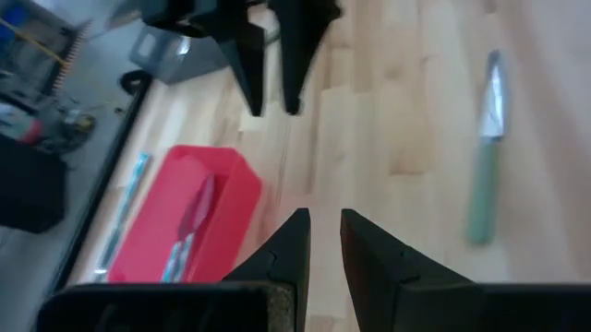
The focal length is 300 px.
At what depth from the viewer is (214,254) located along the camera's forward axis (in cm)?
31.4

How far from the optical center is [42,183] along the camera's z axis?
2.199m

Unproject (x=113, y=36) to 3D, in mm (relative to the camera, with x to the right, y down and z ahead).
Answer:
(-2156, -1545, 3452)

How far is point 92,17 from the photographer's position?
407.7cm

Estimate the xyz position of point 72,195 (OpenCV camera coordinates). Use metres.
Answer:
(-1.735, 0.209, 2.277)

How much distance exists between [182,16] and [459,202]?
11.16 inches

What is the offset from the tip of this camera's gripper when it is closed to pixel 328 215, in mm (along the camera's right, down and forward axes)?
(23, 32, 217)

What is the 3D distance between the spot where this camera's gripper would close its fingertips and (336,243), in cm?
20.9

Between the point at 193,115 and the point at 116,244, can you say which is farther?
the point at 193,115

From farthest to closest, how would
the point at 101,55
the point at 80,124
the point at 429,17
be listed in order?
the point at 101,55
the point at 80,124
the point at 429,17

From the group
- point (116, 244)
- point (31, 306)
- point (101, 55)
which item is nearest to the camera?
point (116, 244)

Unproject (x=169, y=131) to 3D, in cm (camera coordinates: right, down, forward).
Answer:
(-22.9, -6.7, 53.1)

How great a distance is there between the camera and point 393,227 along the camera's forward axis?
29.1 centimetres

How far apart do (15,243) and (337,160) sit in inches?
119.43

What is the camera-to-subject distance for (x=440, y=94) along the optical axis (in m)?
0.334

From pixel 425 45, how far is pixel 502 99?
0.122 m

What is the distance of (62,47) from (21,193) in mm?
2801

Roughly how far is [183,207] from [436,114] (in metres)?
0.341

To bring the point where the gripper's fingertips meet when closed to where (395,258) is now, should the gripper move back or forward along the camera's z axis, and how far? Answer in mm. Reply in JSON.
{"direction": "back", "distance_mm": 42}

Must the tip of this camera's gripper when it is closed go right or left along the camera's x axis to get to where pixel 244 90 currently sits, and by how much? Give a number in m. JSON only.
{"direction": "left", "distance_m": 0.049}

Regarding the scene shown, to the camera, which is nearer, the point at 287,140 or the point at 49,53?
the point at 287,140

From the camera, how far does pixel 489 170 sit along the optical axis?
0.897ft

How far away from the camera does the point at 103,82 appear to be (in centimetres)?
298.6

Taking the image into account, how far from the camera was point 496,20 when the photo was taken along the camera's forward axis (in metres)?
0.347

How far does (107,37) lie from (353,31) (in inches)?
160.99

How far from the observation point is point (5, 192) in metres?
1.910

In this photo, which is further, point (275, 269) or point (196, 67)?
point (196, 67)
